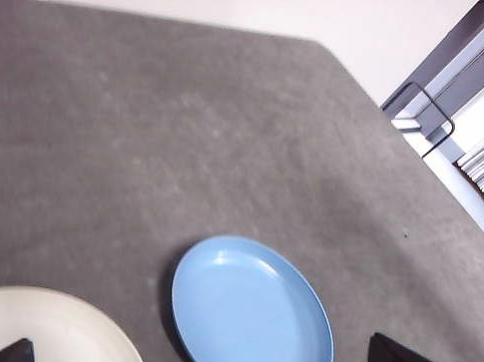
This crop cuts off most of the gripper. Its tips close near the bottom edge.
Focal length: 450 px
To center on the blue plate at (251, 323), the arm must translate right.
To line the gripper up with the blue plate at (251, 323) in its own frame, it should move 5.3 cm right and 19.0 cm down.
